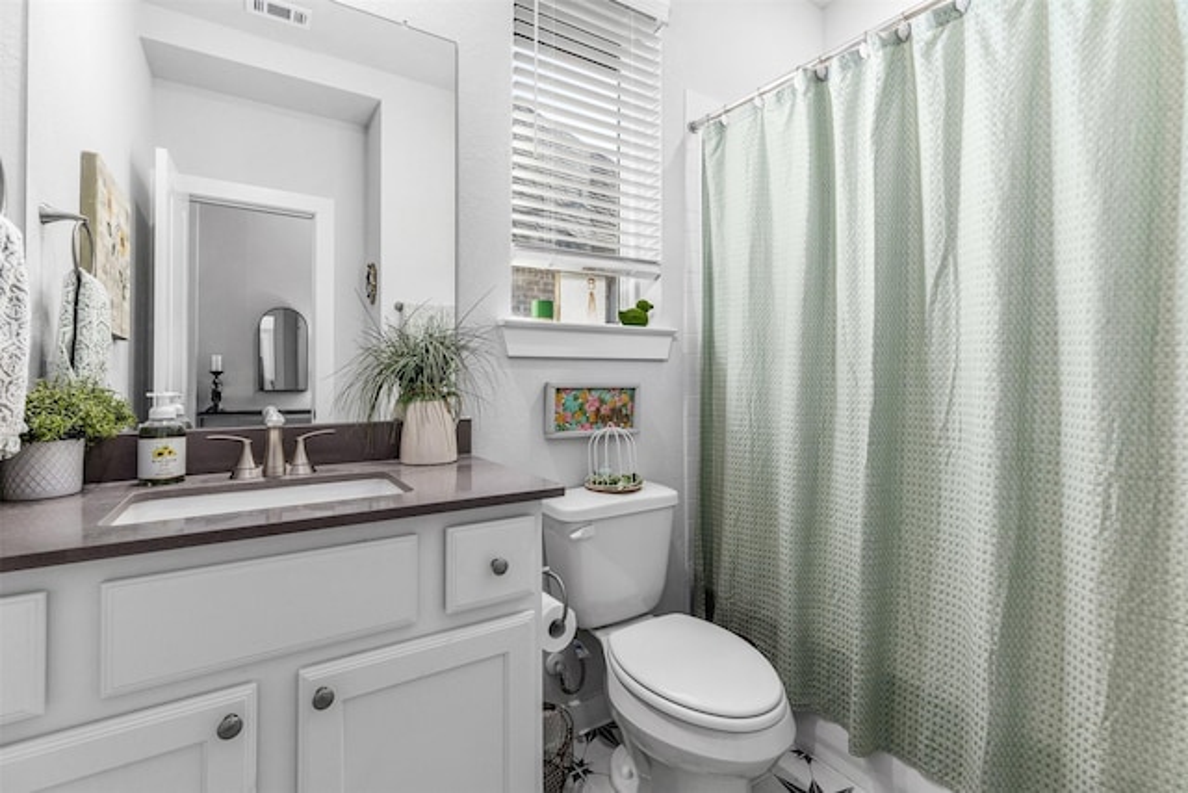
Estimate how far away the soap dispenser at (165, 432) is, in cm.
116.7
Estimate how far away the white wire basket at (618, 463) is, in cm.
187.6
